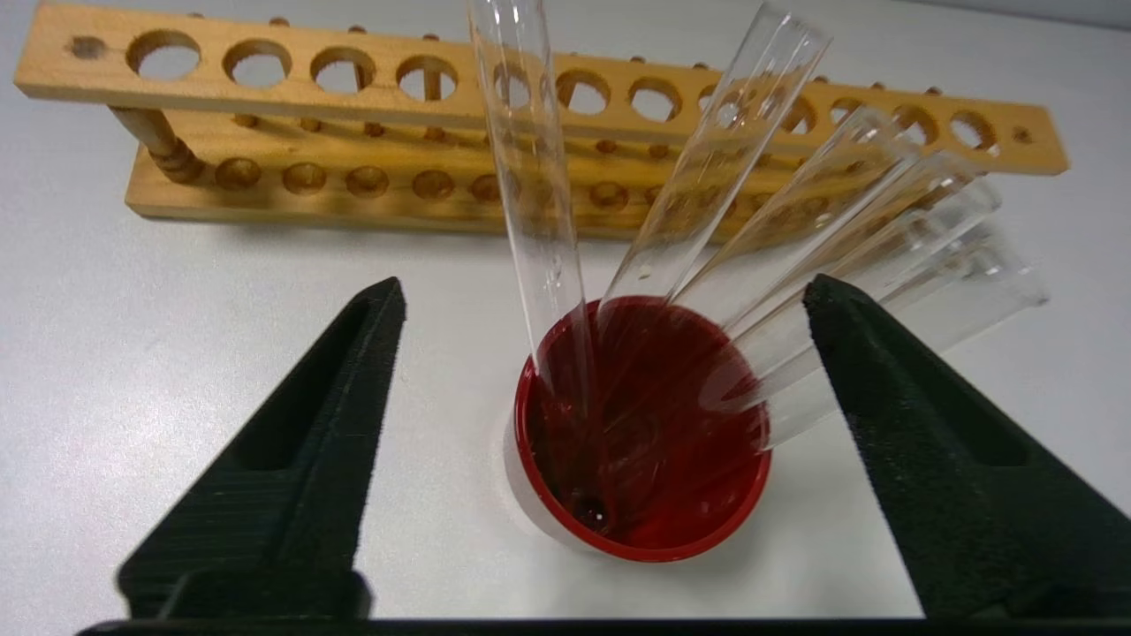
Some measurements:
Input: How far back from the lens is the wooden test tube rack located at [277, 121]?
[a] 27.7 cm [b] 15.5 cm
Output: a
